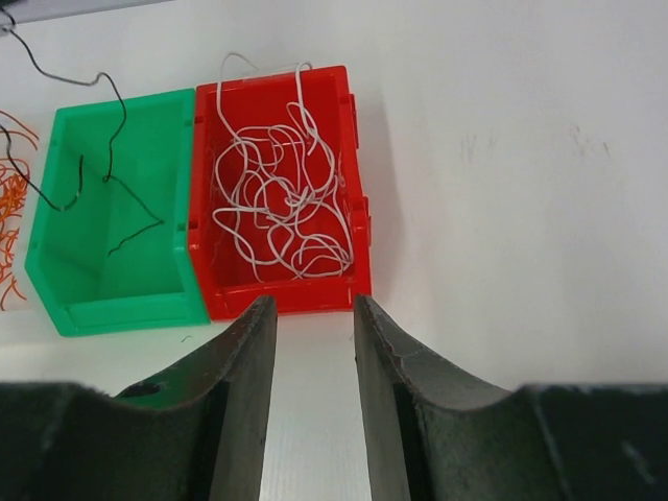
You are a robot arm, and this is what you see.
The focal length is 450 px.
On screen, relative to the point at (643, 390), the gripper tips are higher.
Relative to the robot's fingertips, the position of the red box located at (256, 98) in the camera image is higher.
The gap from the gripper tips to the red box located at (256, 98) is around 253 millimetres.
